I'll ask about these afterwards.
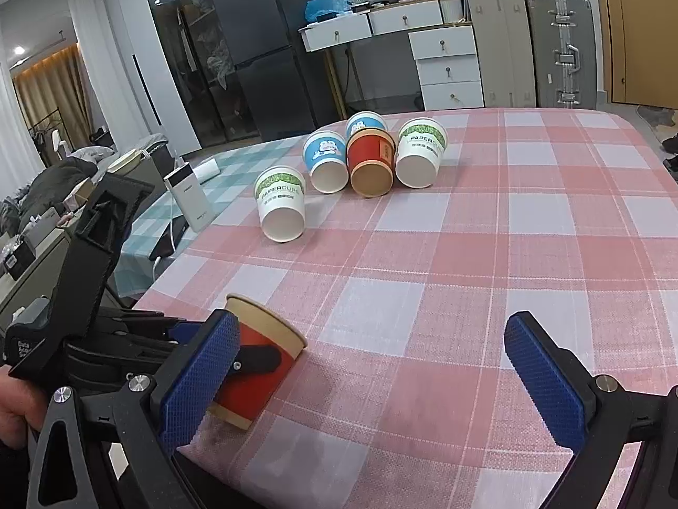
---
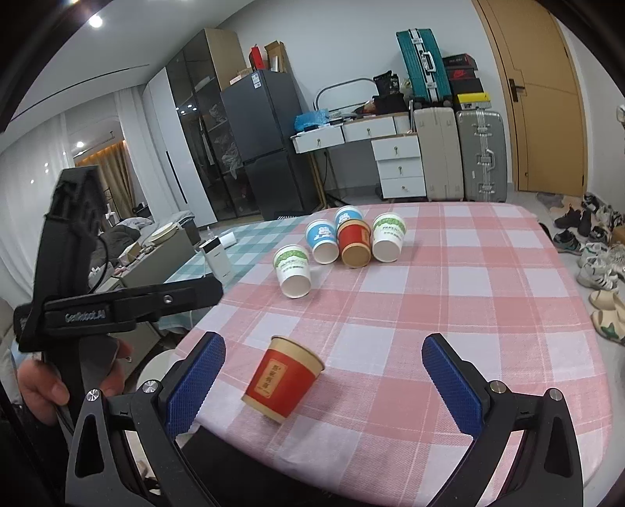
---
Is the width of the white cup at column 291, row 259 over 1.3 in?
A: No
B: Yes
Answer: B: Yes
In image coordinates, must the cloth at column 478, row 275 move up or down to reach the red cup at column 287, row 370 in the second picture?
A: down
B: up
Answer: A: down
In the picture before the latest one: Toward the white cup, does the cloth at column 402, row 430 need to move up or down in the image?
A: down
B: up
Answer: B: up
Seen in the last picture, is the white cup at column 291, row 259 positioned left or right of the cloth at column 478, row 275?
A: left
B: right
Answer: A: left
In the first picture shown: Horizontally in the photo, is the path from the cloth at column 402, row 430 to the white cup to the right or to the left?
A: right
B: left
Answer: B: left
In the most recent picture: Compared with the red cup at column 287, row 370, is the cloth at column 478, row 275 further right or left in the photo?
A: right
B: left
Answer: A: right
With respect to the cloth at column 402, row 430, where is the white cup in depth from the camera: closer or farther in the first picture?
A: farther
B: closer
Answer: A: farther
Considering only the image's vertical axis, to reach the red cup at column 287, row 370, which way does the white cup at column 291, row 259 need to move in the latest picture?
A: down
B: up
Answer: A: down
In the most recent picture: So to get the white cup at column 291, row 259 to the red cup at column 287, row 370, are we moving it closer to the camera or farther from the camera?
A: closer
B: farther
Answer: A: closer
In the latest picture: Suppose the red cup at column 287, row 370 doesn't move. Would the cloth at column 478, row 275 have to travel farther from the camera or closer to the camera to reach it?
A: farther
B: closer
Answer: B: closer
